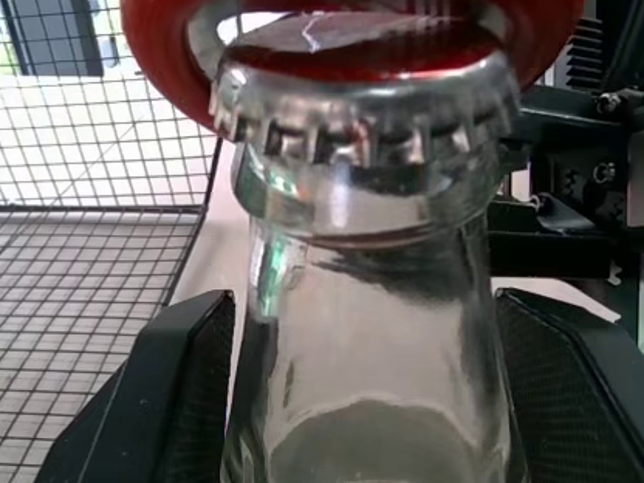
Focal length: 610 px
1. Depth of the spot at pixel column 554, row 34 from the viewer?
About 6.8 centimeters.
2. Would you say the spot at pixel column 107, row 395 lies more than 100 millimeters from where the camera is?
Nope.
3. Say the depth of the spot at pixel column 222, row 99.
Depth: 6.9 centimeters.
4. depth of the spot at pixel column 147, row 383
Approximately 7.0 centimeters.
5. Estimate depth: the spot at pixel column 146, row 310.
The depth is 30.2 centimeters.
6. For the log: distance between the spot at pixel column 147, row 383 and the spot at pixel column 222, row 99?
Roughly 3.4 centimeters in a straight line.
